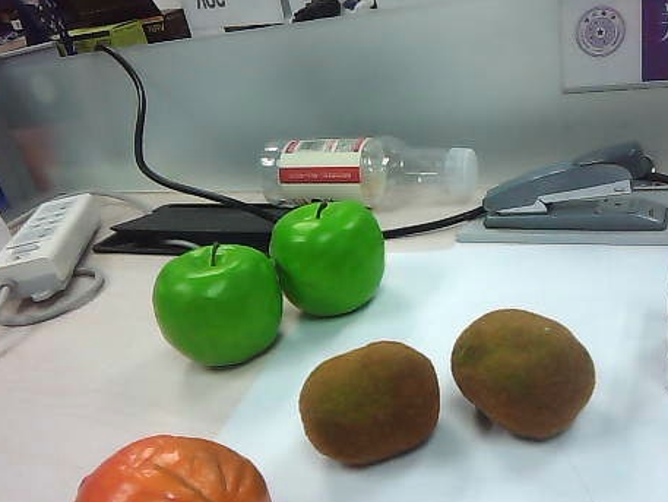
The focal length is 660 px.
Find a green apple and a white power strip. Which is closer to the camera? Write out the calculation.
Green apple: pixel (217, 293), depth ≈ 40.1 cm
White power strip: pixel (41, 253), depth ≈ 56.1 cm
Comparison: 40.1 < 56.1
Closer to the camera: green apple
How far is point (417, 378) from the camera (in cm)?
31.8
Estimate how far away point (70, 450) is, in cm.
39.0
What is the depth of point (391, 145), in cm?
60.3
